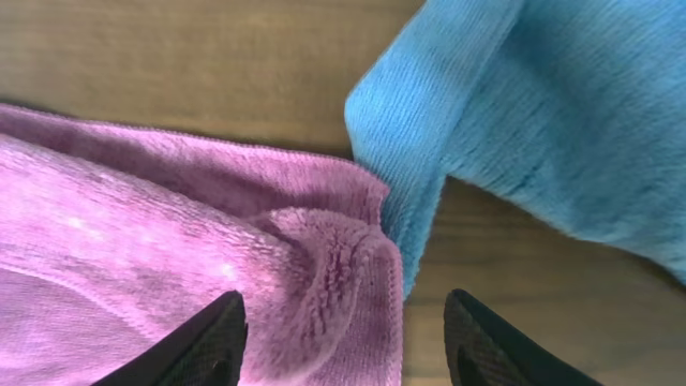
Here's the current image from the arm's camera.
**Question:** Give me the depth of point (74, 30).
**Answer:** Roughly 17.8 cm.

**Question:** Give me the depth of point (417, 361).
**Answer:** Roughly 14.8 cm.

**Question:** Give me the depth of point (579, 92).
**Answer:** Roughly 12.9 cm.

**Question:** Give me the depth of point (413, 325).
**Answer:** Roughly 15.1 cm.

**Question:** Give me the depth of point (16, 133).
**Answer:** Roughly 16.7 cm.

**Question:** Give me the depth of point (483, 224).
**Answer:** Roughly 15.9 cm.

